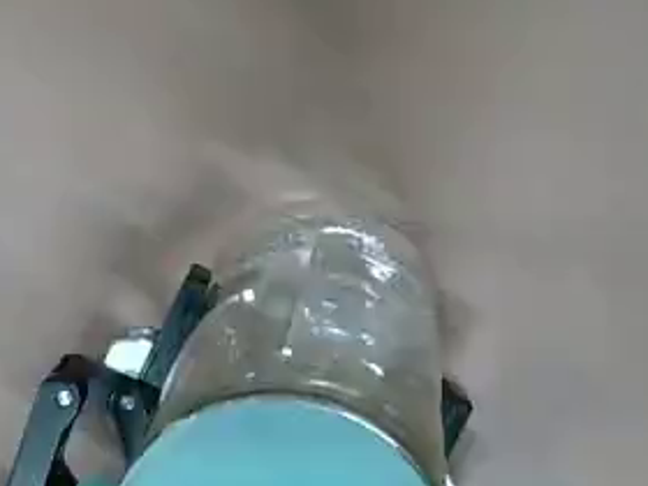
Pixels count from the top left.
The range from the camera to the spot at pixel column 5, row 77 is 12.5 inches.
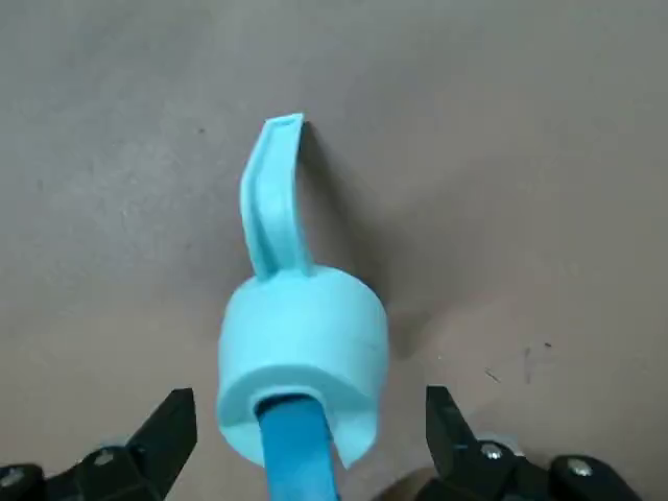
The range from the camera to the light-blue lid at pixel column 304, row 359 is 4.7 inches.
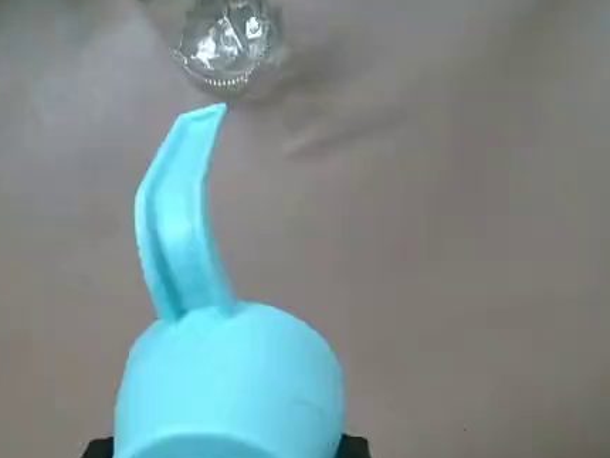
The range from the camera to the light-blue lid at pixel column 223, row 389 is 4.9 inches.
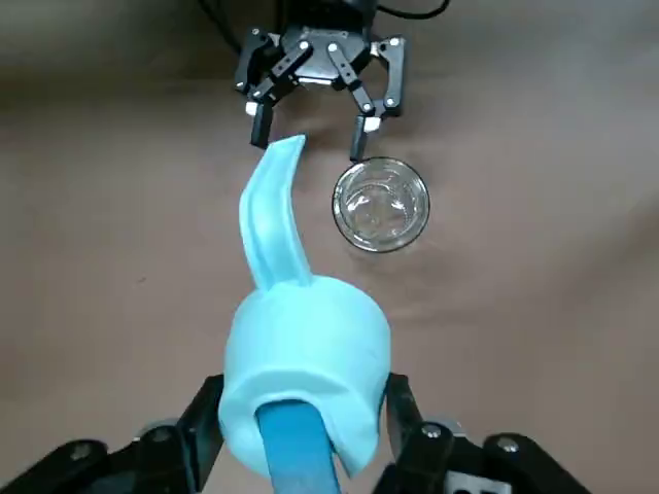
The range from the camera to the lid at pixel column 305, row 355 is 4.9 inches.
